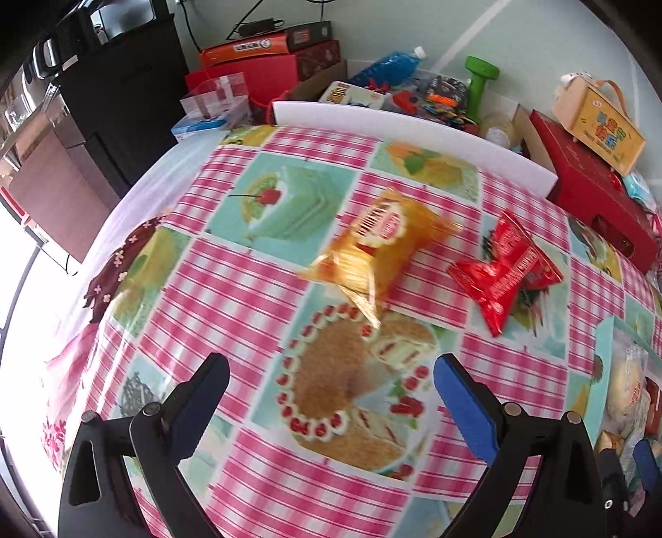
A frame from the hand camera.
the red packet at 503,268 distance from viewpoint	5.8 in
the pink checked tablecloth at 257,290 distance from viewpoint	7.8 in
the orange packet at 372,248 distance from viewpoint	6.2 in
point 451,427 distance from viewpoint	5.6 in
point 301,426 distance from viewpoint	6.0 in
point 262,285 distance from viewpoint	7.8 in
